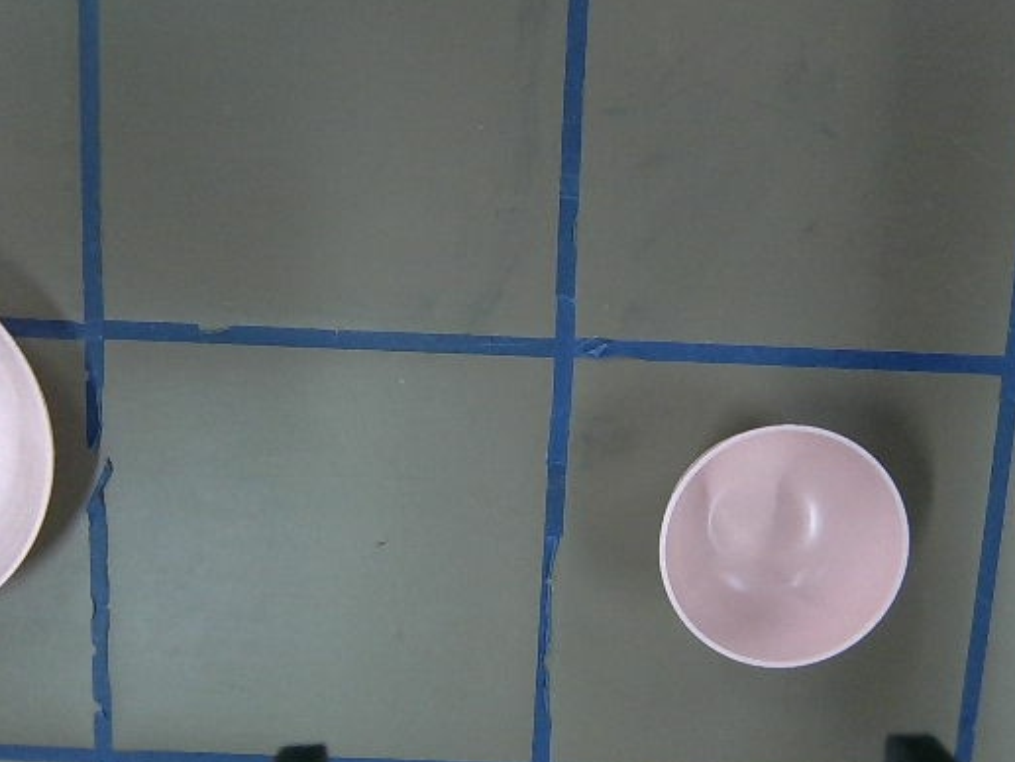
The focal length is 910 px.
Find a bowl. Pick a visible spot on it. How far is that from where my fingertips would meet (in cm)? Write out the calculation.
Where the fingertips would meet: pixel (602, 761), depth ≈ 16.0 cm
Bowl: pixel (786, 527), depth ≈ 49.5 cm
Ahead = object depth - fingertip depth = 49.5 - 16.0 = 33.5 cm
Right of the fingertips ≈ 12.6 cm
Down from the fingertips ≈ -0.7 cm
Straight-line distance = sqrt(ahead^2 + right^2 + down^2) = sqrt(33.5^2 + 12.6^2 + (-0.7)^2) = 35.8 cm
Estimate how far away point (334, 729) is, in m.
0.509
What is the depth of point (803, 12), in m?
0.453
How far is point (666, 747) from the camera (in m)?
0.513
